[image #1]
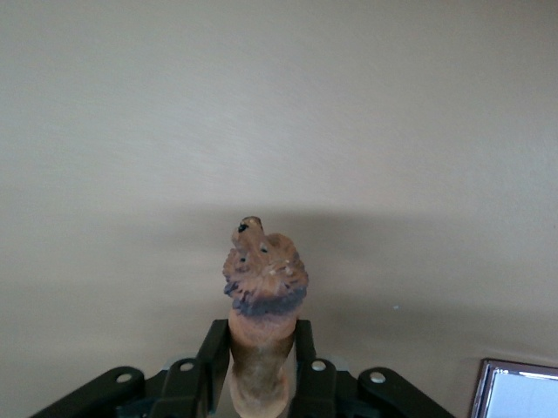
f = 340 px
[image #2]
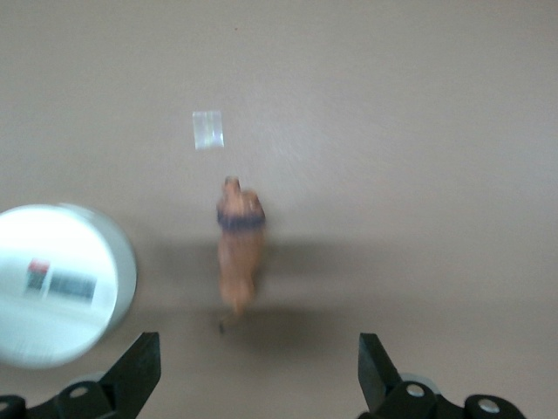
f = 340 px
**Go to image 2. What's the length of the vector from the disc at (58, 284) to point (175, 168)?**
The segment joining the disc at (58, 284) and point (175, 168) has a length of 12.7 cm.

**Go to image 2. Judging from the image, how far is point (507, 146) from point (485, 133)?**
The vector from point (507, 146) to point (485, 133) has a length of 2.4 cm.

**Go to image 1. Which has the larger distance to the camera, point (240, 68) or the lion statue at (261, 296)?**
Looking at point (240, 68) and the lion statue at (261, 296), the one further back is point (240, 68).

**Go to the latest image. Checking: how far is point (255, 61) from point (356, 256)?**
Point (255, 61) and point (356, 256) sit about 18.5 cm from each other.

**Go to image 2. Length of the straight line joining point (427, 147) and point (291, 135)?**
In the real scene, point (427, 147) and point (291, 135) are separated by 11.8 cm, point to point.

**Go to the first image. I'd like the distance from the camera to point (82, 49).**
The distance between the lens and point (82, 49) is 22.4 cm.

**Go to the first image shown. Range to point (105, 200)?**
From the look of it, point (105, 200) is 23.4 cm from the camera.

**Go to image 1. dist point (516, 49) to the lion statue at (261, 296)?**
Taking depth into account, point (516, 49) and the lion statue at (261, 296) are 25.0 cm apart.

